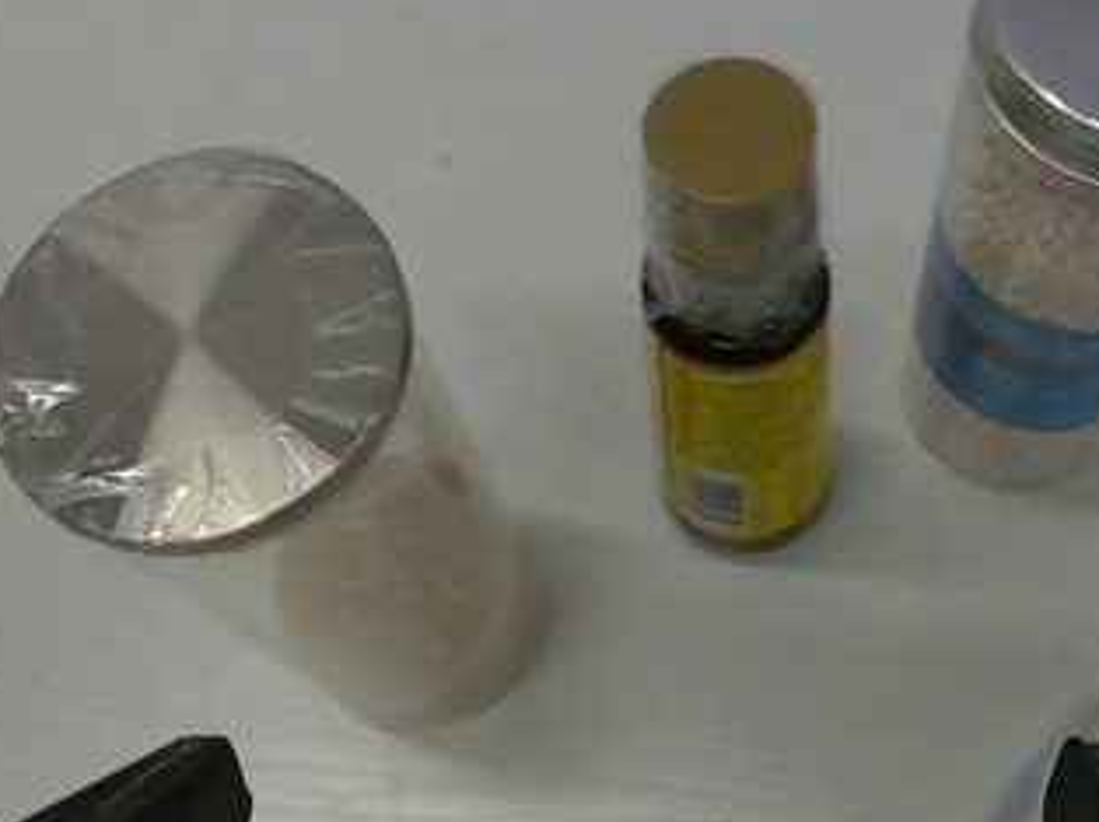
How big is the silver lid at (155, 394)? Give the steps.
Real size ≈ 6.7 cm
Edges: (42, 508), (349, 201)
Size in the image = √((349 - 42)² + (508 - 201)²) = 434 px
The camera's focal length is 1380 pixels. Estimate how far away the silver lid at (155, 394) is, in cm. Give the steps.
Distance = focal length × real size / size in the image = 1380 × 6.7 / 434 = 21.3 cm
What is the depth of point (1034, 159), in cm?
22.9
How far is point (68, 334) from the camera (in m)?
0.21
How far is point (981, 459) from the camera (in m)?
0.34
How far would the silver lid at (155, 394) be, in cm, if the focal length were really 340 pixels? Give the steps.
Distance = focal length × real size / size in the image = 340 × 6.7 / 434 = 5.2 cm
